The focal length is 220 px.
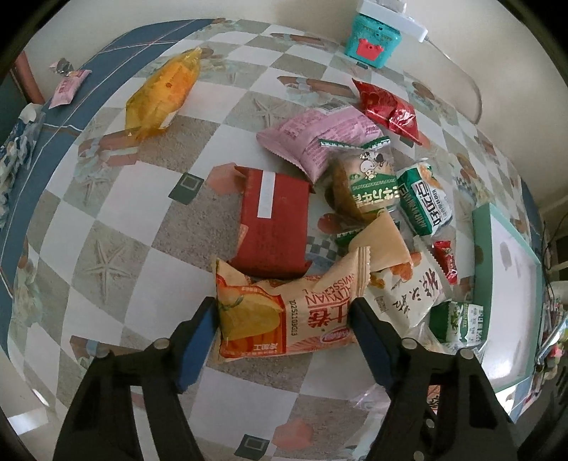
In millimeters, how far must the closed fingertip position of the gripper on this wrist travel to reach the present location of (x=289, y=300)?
27

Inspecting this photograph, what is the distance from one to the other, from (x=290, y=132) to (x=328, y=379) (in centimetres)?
18.0

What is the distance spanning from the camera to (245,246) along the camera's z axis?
0.401 feet

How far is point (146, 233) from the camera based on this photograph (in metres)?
0.136

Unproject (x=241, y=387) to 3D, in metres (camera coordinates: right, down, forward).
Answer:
(-0.028, 0.095, 0.120)

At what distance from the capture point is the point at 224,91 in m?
0.183

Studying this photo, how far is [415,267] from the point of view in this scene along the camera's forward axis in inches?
5.57

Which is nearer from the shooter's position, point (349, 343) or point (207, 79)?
point (349, 343)

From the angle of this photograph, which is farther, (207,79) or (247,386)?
(207,79)

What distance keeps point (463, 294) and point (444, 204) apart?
3.91 inches

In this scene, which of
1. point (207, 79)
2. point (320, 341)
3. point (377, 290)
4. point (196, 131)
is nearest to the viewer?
point (320, 341)

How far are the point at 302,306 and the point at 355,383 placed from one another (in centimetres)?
9.0

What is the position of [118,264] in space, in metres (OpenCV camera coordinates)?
(-0.121, 0.015, 0.126)

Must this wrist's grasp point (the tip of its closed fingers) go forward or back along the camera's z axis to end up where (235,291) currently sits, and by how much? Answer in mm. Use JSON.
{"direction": "back", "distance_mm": 28}

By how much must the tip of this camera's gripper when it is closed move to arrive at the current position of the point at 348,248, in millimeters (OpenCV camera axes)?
(46, -32, 16)

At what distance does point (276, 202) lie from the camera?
5.14 inches

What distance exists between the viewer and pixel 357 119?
152 millimetres

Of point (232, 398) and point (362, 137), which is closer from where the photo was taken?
point (232, 398)

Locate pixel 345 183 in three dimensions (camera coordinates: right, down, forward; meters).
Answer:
(0.042, -0.041, 0.140)

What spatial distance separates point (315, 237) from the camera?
156 mm

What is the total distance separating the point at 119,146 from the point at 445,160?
1.238 ft

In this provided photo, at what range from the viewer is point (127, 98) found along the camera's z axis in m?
0.165

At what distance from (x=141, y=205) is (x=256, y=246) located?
0.327ft

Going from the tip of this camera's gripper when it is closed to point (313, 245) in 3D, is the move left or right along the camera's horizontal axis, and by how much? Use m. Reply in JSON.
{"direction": "right", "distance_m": 0.022}

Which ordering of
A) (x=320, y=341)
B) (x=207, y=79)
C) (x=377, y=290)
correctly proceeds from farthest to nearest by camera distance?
1. (x=207, y=79)
2. (x=377, y=290)
3. (x=320, y=341)

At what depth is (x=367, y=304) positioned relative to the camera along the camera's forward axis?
0.333 feet
